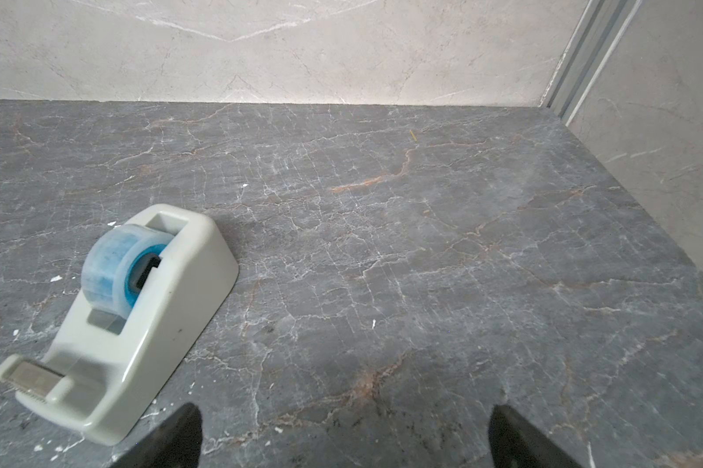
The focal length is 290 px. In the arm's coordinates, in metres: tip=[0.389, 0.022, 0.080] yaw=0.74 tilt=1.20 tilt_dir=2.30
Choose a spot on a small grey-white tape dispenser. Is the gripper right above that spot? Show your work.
Small grey-white tape dispenser: pixel (128, 318)
Spot straight below the gripper: (342, 459)
Error right in the image ≈ -0.111 m
Error up in the image ≈ 0.052 m
Image right, in the arm's axes = (cos(yaw), sin(yaw)) = (cos(0.74), sin(0.74)) = (0.738, 0.674)
Image up, in the arm's axes = (-sin(yaw), cos(yaw)) = (-0.674, 0.738)
Move = error right * image right + error up * image up = -0.111 * (0.738, 0.674) + 0.052 * (-0.674, 0.738) = (-0.117, -0.036) m
New position = tip + move = (0.389, 0.022) + (-0.117, -0.036) = (0.272, -0.014) m
Distance to move = sqrt((-0.117)^2 + (-0.036)^2) = 0.122 m
Lined up (within 0.02 m)? 0.122 >= 0.02, so no
